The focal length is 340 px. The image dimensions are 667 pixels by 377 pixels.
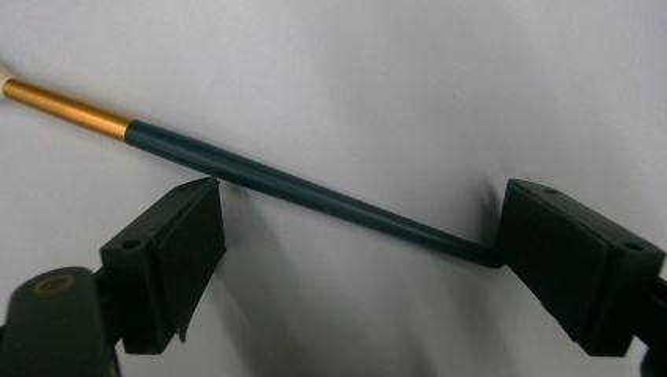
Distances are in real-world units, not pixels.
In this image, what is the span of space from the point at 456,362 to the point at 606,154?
0.076 metres

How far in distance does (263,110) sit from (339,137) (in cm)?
2.3

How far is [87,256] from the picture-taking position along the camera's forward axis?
0.098 meters

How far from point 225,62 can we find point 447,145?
6.8 centimetres

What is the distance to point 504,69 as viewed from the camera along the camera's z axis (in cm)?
9.9

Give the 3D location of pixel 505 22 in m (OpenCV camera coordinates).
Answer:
(0.050, -0.048, 0.099)

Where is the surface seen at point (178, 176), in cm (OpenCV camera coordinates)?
(-4.3, -0.3, 9.6)

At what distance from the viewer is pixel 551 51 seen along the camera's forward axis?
0.099 meters

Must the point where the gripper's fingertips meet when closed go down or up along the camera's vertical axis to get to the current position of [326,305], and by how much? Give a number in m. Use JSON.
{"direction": "down", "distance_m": 0.028}

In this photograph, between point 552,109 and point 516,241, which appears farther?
point 552,109

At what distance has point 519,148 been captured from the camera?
0.100m

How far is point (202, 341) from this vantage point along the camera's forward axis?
9.9 centimetres

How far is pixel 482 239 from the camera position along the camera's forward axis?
101 mm

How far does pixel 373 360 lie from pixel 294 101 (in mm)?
79

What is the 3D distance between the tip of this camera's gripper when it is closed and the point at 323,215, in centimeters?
1.8

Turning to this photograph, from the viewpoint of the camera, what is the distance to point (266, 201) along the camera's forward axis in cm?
9.9

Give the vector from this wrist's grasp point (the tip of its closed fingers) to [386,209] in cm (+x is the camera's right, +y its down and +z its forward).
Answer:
(0.7, 0.0, -1.3)

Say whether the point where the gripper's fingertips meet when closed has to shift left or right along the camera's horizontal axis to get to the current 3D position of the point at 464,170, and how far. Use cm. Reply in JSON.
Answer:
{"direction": "right", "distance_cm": 3.0}

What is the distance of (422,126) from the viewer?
0.099m

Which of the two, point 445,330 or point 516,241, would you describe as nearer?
point 516,241

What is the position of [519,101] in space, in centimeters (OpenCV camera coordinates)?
(5.5, -2.5, 10.0)

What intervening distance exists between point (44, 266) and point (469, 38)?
0.139m

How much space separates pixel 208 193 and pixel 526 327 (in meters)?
0.098

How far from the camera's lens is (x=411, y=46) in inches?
3.87

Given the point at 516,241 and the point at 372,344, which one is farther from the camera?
the point at 372,344
